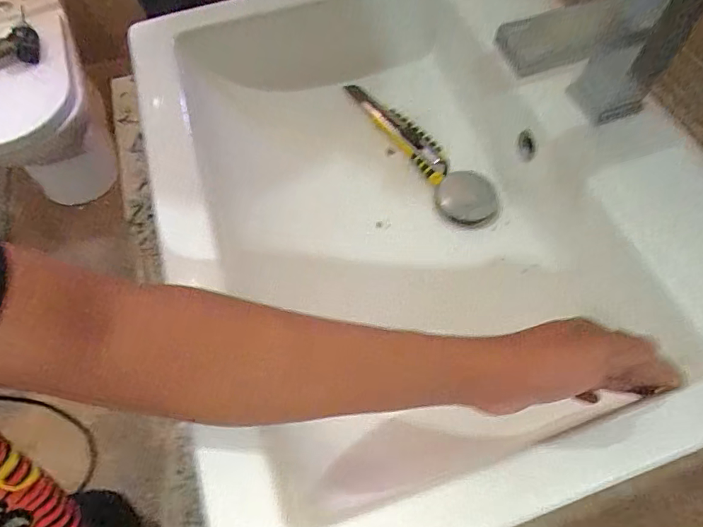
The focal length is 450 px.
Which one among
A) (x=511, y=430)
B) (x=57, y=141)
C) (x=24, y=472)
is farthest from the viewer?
(x=57, y=141)

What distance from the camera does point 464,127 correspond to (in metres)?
0.691

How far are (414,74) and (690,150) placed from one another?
13.52 inches

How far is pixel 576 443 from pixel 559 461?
0.018 meters

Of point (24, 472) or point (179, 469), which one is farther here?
point (179, 469)

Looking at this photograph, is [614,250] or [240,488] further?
[614,250]

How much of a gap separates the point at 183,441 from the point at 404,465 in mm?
215

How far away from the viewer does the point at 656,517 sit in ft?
1.308

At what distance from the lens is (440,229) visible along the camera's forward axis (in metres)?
0.488

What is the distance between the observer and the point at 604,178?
1.334 ft

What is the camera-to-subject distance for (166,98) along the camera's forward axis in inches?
17.16

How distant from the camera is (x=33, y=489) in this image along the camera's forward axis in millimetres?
267

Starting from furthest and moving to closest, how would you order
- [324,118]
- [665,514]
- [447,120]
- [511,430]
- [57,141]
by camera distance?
[57,141], [447,120], [324,118], [665,514], [511,430]

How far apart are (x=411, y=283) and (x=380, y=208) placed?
9.4 cm

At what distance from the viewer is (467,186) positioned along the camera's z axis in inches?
19.70

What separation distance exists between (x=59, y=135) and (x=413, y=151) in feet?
4.671

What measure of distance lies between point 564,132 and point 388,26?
0.337 metres

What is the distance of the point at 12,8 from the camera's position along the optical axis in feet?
5.347

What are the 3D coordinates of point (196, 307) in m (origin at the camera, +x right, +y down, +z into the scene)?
(-0.091, 0.026, 0.263)

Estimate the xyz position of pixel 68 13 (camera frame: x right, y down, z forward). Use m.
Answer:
(-1.031, -0.913, 1.628)

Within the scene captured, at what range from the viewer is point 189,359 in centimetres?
25.4

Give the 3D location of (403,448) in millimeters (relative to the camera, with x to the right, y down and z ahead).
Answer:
(42, 151, 365)
